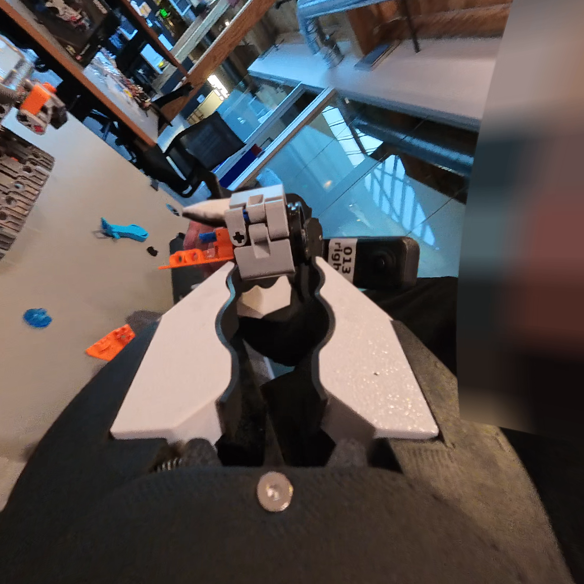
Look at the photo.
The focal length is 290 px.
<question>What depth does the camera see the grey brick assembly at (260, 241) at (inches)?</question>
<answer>5.3 inches.</answer>
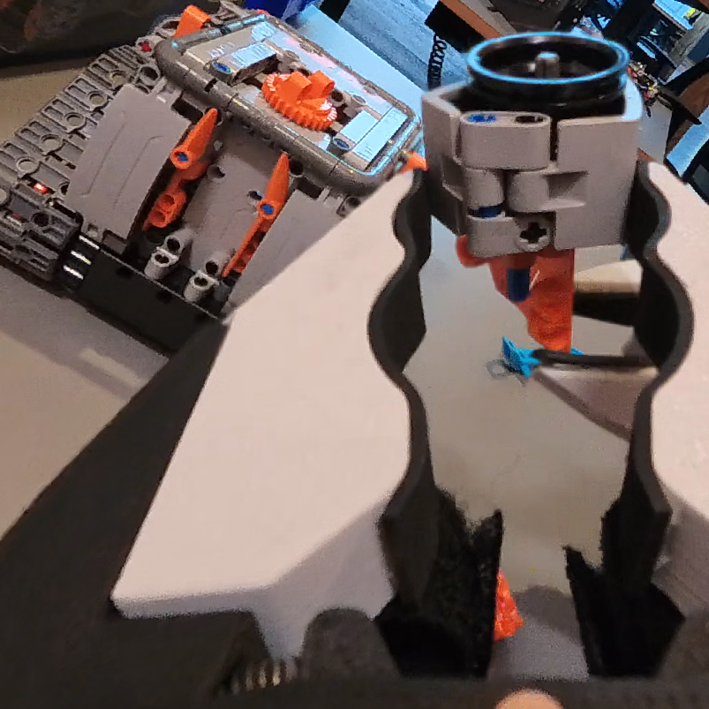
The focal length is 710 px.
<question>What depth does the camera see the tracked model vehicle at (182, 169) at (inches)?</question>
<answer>10.7 inches.</answer>
